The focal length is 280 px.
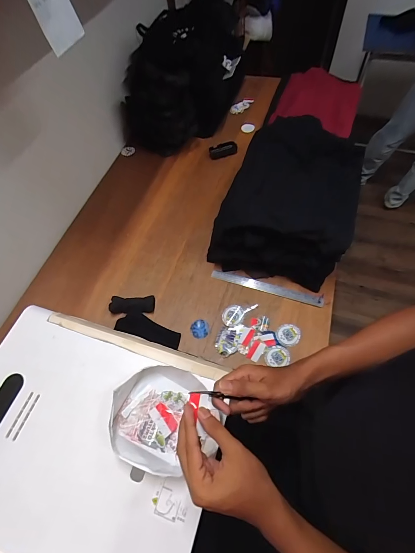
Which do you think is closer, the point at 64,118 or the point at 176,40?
the point at 64,118

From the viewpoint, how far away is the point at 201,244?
0.938m

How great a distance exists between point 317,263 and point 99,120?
3.087 feet

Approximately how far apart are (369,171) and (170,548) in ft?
7.519

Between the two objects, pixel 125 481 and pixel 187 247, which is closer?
pixel 125 481

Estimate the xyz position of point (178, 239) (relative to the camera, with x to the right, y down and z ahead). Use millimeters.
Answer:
(-95, -122, 944)

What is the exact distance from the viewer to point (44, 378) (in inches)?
22.45

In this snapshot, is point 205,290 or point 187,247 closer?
point 205,290

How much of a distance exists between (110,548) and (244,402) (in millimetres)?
328

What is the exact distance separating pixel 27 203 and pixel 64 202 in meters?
0.124

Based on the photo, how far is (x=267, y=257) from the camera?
0.765 meters

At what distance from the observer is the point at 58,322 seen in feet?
2.068

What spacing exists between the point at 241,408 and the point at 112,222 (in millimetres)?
768

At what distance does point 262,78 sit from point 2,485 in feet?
5.683

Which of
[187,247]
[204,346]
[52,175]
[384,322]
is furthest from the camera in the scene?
[52,175]

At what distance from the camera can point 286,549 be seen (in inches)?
11.68

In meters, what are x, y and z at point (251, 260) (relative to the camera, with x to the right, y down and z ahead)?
(0.123, -0.045, 0.801)

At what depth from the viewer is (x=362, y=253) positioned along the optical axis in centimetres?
180.9

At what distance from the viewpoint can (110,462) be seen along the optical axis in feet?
1.648

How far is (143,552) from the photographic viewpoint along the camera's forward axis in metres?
0.440

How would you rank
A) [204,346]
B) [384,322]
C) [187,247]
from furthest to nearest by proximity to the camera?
[187,247], [204,346], [384,322]

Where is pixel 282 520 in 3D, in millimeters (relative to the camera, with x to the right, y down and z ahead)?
(79, 259, 301)

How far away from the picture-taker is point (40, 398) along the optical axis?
1.814 feet
